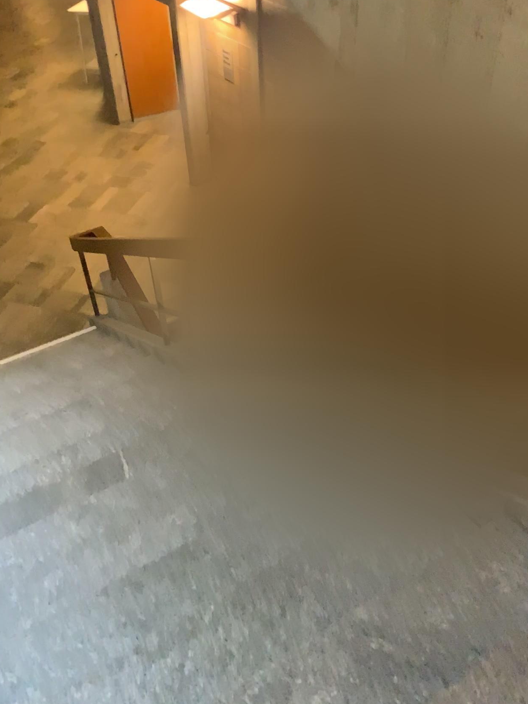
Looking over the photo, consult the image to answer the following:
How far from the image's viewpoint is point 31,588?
2.39 meters

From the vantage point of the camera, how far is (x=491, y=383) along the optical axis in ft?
6.45

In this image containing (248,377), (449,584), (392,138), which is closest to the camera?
(449,584)

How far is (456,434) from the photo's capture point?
88.7 inches

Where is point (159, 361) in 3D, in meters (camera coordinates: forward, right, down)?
(4.56, -0.70, 0.06)

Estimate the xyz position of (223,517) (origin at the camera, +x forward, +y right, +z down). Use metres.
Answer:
(2.50, -0.15, 0.61)

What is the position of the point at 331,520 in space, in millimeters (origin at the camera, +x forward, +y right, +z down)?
(2311, 231, 575)

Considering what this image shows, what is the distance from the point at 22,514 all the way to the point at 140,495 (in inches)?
22.3

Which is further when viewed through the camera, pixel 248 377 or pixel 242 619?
pixel 248 377

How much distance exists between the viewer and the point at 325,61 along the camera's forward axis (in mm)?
2305

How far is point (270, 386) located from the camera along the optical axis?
11.5ft

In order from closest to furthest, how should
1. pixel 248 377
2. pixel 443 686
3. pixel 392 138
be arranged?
1. pixel 443 686
2. pixel 392 138
3. pixel 248 377

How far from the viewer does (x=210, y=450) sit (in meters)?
3.08

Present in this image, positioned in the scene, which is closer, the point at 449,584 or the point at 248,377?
the point at 449,584

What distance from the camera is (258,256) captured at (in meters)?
2.61

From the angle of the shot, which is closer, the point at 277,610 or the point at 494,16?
the point at 494,16

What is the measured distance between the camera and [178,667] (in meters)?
1.83

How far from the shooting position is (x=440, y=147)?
1.95 m

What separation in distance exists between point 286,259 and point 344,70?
67 centimetres

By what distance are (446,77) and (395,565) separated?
4.55 ft

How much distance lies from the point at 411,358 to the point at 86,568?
1363mm

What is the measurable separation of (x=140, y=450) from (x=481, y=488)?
1.75 m

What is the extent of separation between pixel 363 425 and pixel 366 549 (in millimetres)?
635
